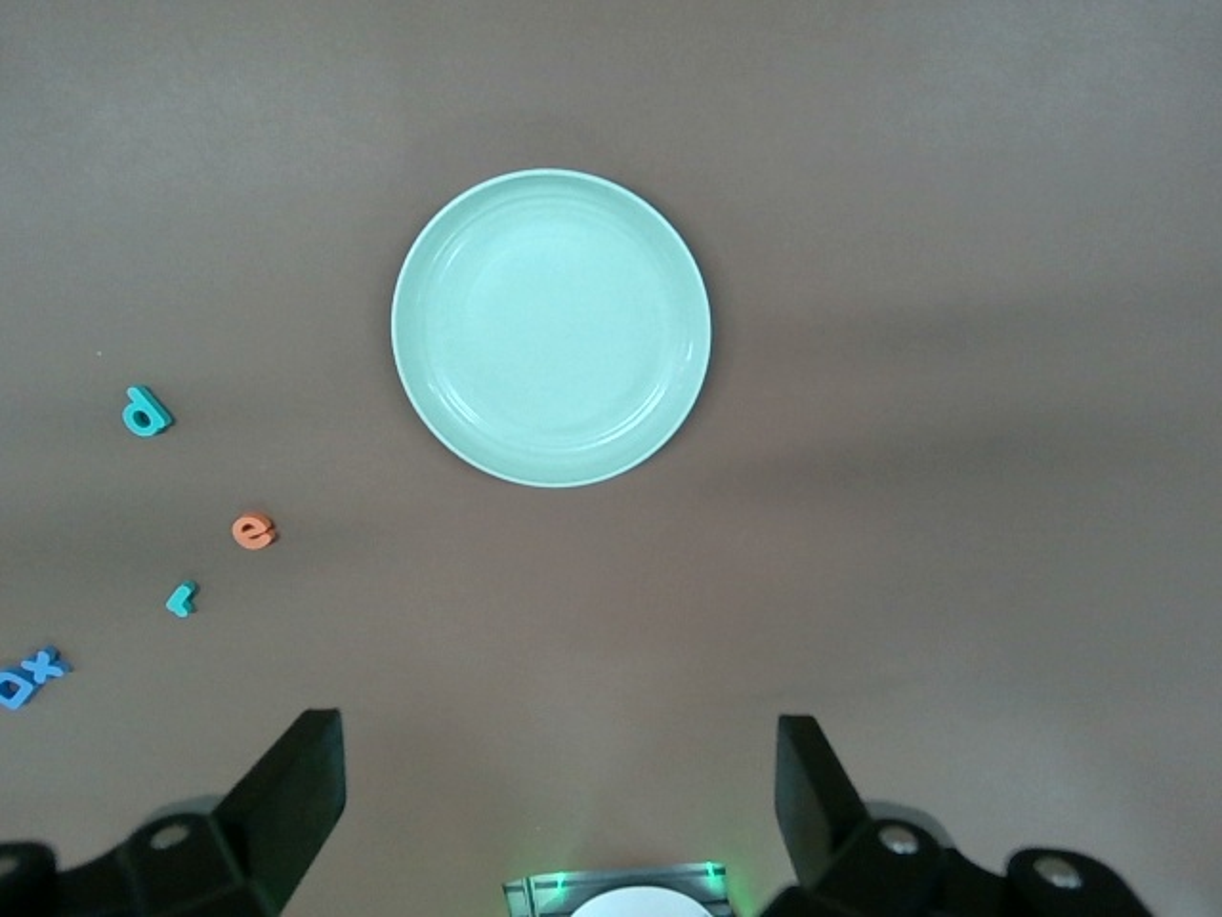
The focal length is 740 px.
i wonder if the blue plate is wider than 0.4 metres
nope
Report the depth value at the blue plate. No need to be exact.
0.48 metres
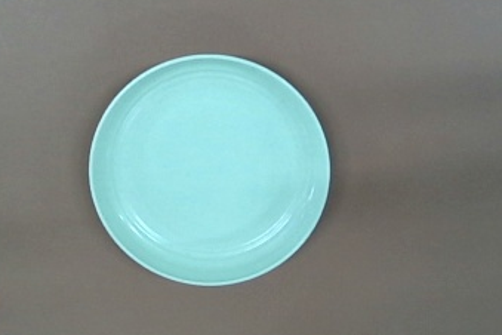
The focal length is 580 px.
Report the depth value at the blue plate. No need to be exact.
0.49 metres
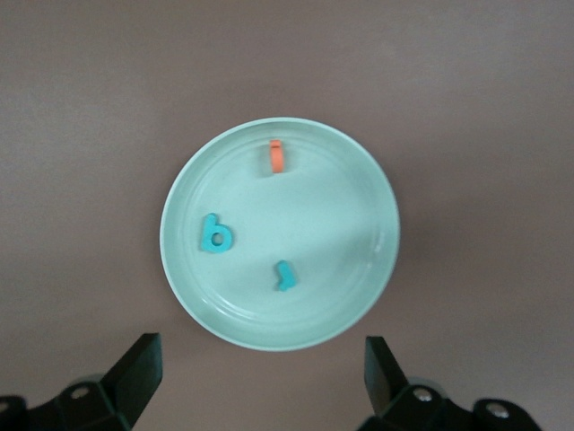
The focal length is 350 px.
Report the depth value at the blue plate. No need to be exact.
0.31 metres
